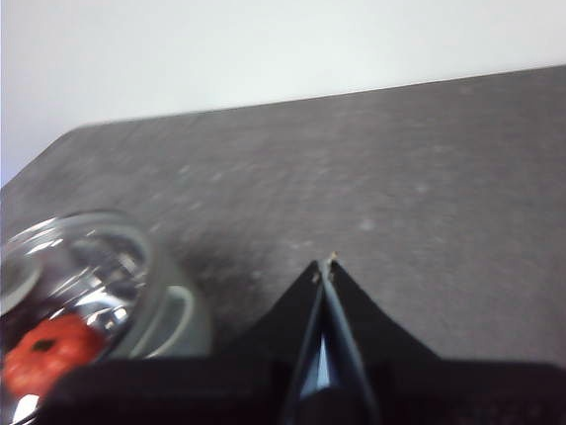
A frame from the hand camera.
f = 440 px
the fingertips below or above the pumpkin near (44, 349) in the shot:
Above.
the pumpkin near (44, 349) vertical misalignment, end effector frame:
Down: 189 millimetres.
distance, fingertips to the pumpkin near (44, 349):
351 millimetres.
